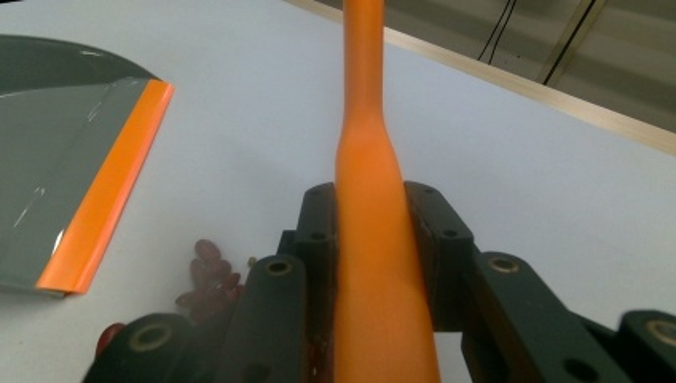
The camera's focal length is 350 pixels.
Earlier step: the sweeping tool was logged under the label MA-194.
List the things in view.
Orange handle, grey dustpan-like object with orange edge, reddish-brown beans, white tabletop, black gripper fingers.
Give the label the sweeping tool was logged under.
The sweeping tool was logged under the label MA-194.
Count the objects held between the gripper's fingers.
One.
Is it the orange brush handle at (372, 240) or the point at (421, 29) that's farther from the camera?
the point at (421, 29)
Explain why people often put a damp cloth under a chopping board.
It keeps the board from sliding around while they cut.
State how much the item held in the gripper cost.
Can't tell from the photo.
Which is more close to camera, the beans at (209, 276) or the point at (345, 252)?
the point at (345, 252)
